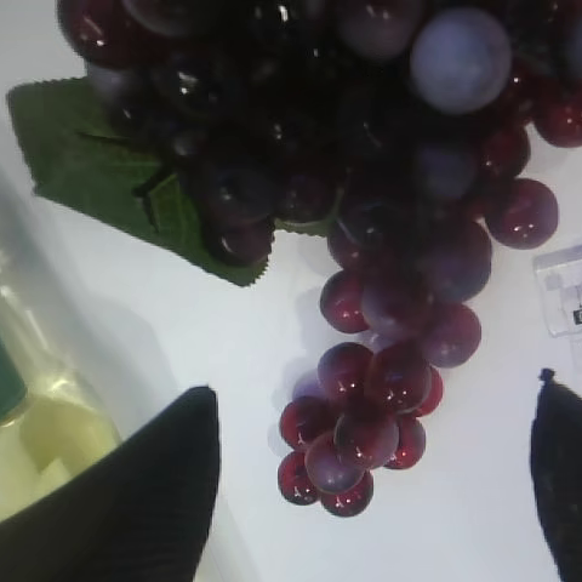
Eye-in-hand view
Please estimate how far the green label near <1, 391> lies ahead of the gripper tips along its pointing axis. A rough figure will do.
0.06 meters
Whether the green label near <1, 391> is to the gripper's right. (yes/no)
No
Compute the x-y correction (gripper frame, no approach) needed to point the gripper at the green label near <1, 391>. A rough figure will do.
Left: 0.11 meters / down: 0.03 meters
